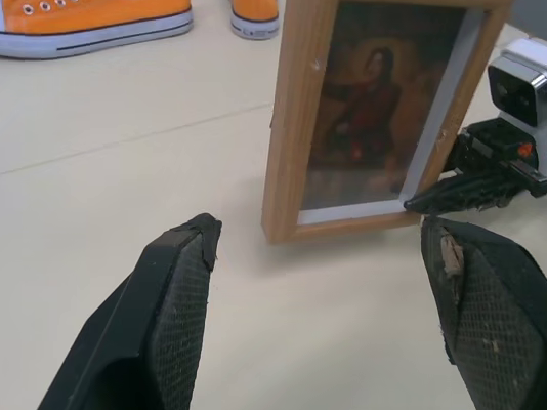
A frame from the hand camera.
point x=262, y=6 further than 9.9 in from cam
yep

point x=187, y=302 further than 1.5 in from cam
yep

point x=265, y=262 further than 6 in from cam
yep

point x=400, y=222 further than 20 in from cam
nope

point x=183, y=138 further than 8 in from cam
yep

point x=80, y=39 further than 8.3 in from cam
yep

